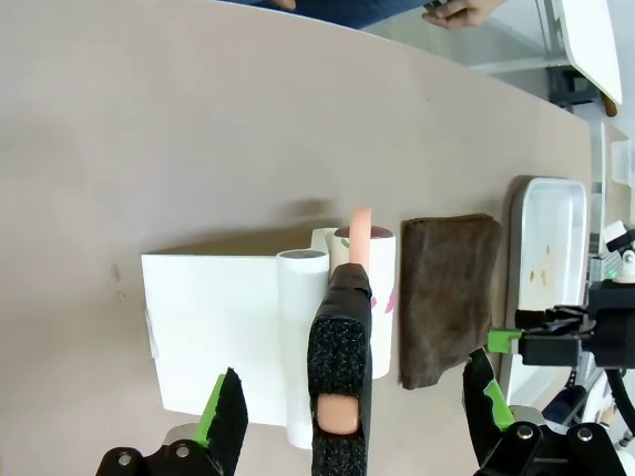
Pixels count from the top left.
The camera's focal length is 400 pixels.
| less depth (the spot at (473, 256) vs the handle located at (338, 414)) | handle located at (338, 414) |
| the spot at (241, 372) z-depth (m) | 0.21 |
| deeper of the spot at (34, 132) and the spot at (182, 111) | spot at (182, 111) |
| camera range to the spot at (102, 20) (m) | 0.19 |
